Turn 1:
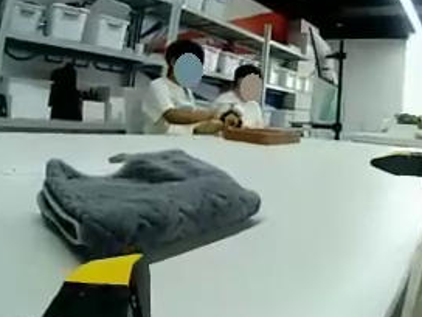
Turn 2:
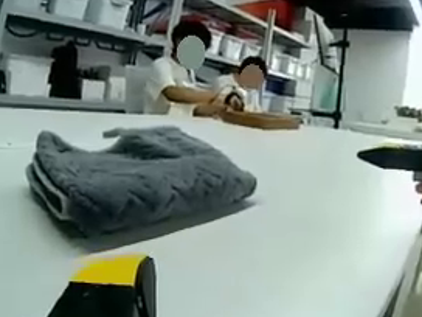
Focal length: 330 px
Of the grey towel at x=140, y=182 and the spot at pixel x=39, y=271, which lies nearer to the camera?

the spot at pixel x=39, y=271

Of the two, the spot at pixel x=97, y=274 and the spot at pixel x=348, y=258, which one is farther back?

the spot at pixel x=348, y=258

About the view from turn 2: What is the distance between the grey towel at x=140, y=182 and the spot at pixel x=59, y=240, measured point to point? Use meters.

roughly 0.09 metres

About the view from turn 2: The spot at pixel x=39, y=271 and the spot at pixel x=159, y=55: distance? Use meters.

roughly 3.19 metres

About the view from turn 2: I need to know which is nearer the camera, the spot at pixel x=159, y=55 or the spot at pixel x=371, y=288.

the spot at pixel x=371, y=288

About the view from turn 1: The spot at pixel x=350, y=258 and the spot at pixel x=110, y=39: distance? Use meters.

roughly 2.41 metres

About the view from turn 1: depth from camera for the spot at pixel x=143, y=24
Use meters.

roughly 3.12 metres

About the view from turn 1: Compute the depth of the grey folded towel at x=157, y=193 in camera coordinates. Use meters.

roughly 0.34 metres

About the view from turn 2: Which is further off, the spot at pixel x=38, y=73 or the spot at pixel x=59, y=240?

the spot at pixel x=38, y=73

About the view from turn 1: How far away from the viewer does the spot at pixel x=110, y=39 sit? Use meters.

roughly 2.31 metres

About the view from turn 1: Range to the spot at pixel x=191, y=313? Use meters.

roughly 0.22 metres

